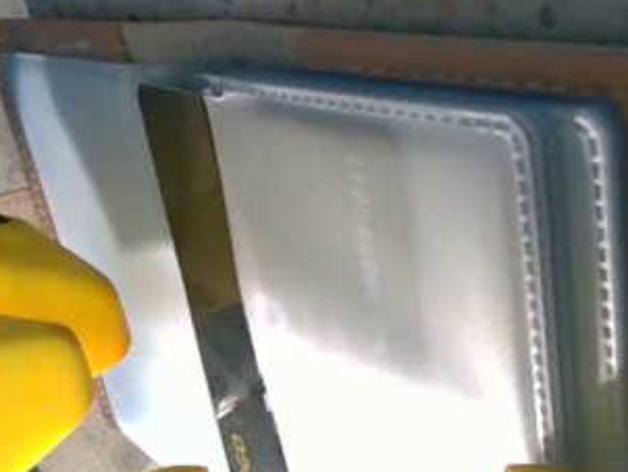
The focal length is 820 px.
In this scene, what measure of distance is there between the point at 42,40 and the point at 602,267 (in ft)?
0.393

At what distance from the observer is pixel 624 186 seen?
0.236 feet

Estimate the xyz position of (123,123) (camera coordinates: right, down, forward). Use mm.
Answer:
(-32, -19, 138)

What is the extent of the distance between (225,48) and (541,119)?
5.7cm

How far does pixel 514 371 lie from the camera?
8.7 centimetres

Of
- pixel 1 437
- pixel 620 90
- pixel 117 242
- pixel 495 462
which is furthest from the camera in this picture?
pixel 117 242

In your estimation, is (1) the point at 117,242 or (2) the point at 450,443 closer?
(2) the point at 450,443

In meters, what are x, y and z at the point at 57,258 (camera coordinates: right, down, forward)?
(-0.046, 0.004, 0.149)

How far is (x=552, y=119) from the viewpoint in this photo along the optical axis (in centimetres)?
7.2

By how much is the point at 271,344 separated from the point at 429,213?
4.7cm

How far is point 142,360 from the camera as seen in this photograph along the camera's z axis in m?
0.170

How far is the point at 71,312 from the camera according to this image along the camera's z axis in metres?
0.145

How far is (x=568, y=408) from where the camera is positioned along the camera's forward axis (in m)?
0.085

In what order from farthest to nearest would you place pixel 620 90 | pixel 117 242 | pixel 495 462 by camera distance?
pixel 117 242
pixel 495 462
pixel 620 90

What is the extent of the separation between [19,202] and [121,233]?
7.9 cm

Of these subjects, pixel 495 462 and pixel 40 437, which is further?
pixel 40 437

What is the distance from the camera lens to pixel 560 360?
0.269ft

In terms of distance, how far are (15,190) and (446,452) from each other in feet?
0.525

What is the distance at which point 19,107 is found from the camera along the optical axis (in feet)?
0.557

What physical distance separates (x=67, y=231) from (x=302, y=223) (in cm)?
8.7

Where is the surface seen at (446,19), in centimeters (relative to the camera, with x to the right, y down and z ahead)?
(1.4, -2.4, 8.8)

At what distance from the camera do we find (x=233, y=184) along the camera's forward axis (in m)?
0.115

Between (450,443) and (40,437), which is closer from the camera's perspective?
(450,443)
